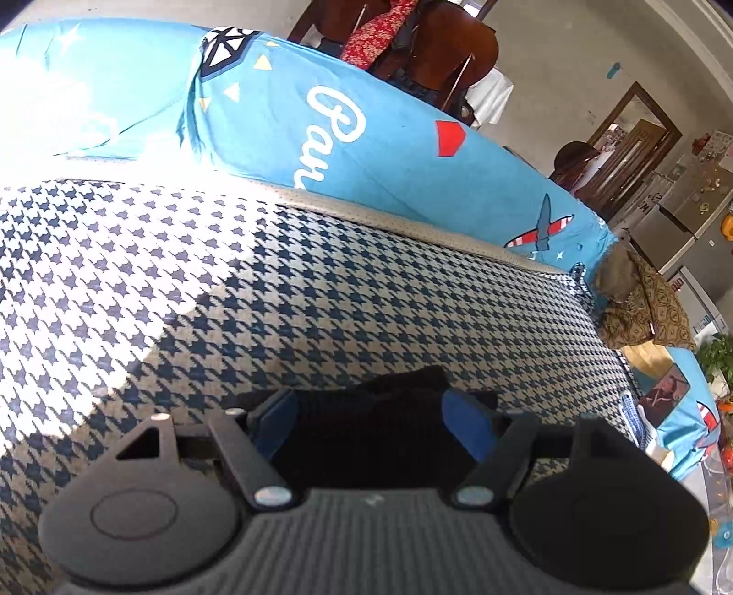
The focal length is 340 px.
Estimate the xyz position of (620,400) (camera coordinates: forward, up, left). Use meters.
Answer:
(0.511, -0.159, -0.468)

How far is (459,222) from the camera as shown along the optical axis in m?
0.52

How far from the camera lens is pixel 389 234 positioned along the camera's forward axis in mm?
455

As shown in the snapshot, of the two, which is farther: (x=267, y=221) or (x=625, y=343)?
(x=625, y=343)

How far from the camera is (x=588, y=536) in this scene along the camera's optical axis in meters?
0.04

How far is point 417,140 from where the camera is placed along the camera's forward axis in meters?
0.41

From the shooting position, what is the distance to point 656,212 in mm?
1737

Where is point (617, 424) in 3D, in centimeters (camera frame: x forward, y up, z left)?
(45.7, -18.7, -42.0)

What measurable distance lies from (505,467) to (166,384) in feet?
0.73

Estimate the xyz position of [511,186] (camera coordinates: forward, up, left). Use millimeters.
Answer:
(524, 223, -237)

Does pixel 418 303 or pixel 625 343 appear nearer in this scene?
pixel 418 303

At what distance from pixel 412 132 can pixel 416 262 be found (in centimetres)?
17.6

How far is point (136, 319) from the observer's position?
0.705 feet

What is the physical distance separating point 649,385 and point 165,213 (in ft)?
2.97

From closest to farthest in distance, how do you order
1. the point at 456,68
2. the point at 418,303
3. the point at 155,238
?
the point at 155,238 < the point at 418,303 < the point at 456,68

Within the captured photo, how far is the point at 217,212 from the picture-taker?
1.035 ft

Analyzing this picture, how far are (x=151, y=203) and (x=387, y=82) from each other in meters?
1.06

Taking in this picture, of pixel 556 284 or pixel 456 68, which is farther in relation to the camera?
pixel 456 68

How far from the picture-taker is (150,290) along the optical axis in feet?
0.76

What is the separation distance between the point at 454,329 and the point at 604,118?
3.93 meters

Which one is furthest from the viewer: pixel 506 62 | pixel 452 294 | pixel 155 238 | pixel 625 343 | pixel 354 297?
pixel 506 62

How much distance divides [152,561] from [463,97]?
4.189ft

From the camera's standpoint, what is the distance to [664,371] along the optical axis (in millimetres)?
541
